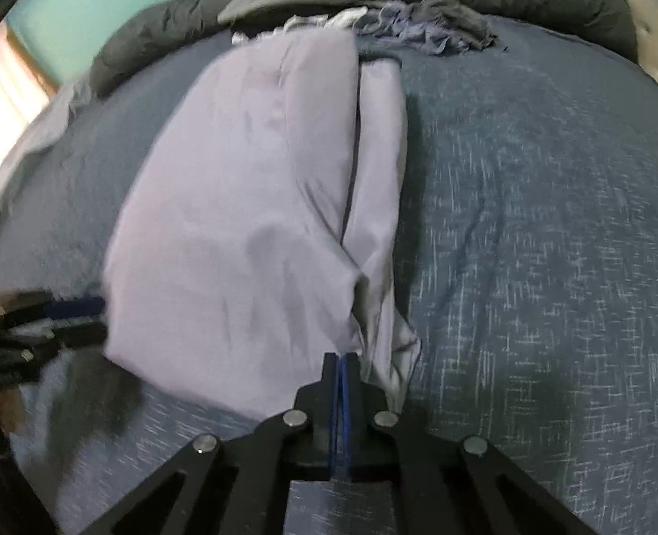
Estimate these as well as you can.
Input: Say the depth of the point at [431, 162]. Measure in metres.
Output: Looks like 0.202 metres.
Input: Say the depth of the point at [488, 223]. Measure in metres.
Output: Looks like 0.167 metres.
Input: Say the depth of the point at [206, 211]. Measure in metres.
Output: Looks like 0.157 metres.
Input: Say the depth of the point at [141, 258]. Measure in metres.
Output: Looks like 0.161 metres.
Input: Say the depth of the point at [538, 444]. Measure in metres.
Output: Looks like 0.093 metres.
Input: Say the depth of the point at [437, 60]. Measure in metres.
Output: Looks like 0.289 metres.
